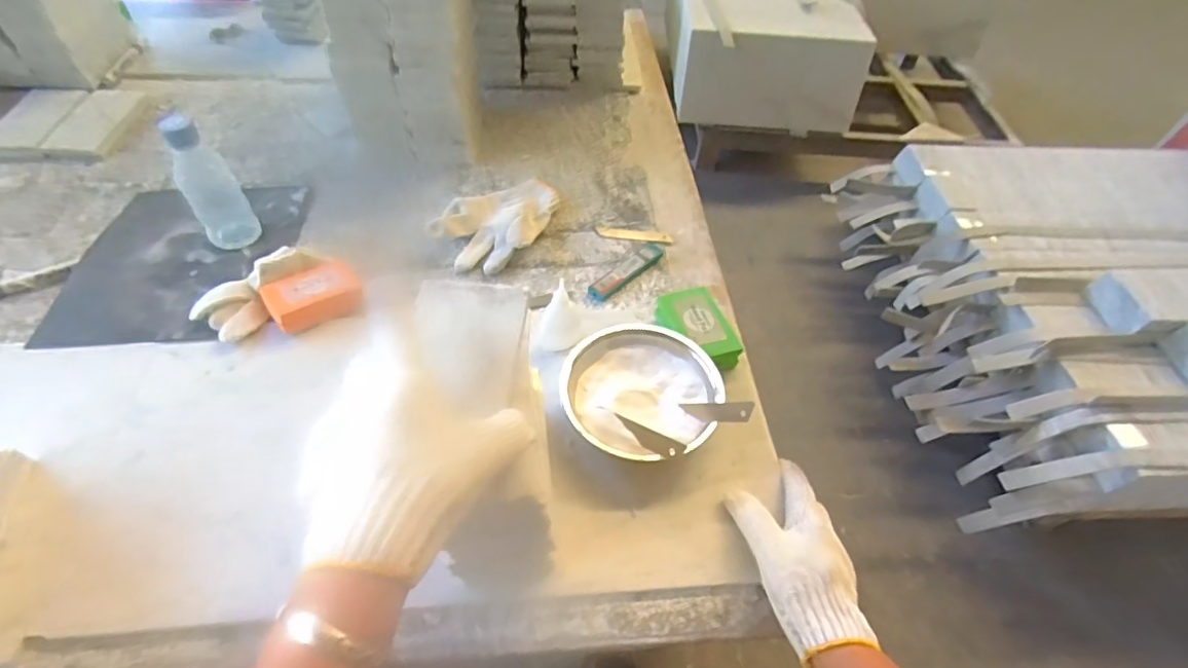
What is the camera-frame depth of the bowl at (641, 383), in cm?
56.0
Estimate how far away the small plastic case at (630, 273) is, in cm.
69.7
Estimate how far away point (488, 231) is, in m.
0.707
